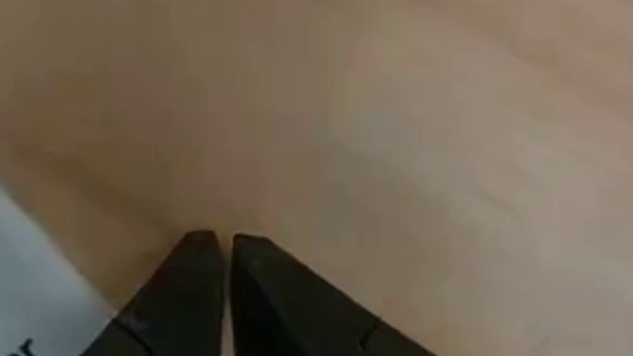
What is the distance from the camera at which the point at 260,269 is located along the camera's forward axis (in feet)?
0.302

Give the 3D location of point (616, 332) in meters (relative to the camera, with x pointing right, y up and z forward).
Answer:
(0.047, -0.025, 0.129)

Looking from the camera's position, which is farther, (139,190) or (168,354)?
(139,190)

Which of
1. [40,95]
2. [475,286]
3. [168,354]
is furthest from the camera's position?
[475,286]

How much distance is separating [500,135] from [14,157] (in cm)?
7.5

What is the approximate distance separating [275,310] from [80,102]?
0.043 m

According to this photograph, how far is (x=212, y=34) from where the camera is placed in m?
0.105

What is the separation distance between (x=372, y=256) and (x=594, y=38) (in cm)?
5.0

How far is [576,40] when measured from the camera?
0.123m

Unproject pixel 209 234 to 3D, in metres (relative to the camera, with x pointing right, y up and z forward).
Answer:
(-0.016, -0.008, 0.104)

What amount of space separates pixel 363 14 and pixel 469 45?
18 mm

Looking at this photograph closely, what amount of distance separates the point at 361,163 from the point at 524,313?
0.036 m

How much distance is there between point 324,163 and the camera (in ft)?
0.365

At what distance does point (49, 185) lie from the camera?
0.097 meters

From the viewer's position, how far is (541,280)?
124 millimetres

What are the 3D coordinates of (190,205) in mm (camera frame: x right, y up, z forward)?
(-19, -4, 104)

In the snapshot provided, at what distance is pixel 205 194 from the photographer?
0.345 ft

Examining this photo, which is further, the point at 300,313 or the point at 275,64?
the point at 275,64

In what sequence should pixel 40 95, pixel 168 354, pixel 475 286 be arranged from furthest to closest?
pixel 475 286, pixel 40 95, pixel 168 354

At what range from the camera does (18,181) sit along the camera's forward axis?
95mm

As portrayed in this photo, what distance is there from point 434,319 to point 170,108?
53mm

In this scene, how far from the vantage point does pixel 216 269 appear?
0.300ft

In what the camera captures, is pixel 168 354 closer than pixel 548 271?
Yes
